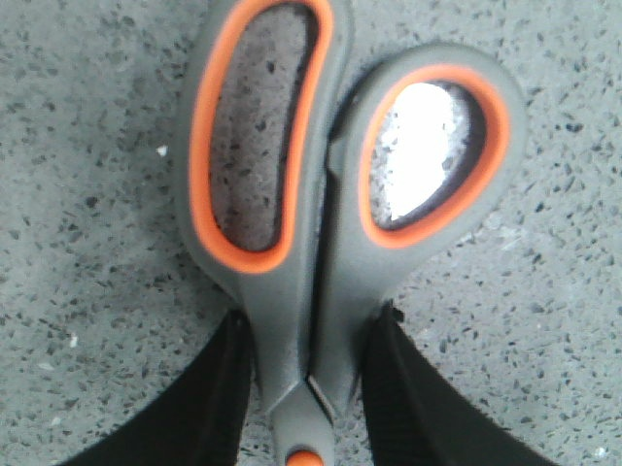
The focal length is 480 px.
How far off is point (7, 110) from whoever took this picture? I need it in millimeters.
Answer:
114 millimeters
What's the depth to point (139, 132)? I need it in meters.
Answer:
0.116 meters
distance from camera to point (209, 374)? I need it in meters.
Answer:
0.084 meters
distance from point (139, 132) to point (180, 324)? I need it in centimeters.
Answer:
5.0 centimeters
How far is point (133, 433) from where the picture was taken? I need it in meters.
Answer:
0.067 meters
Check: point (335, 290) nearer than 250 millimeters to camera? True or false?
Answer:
true
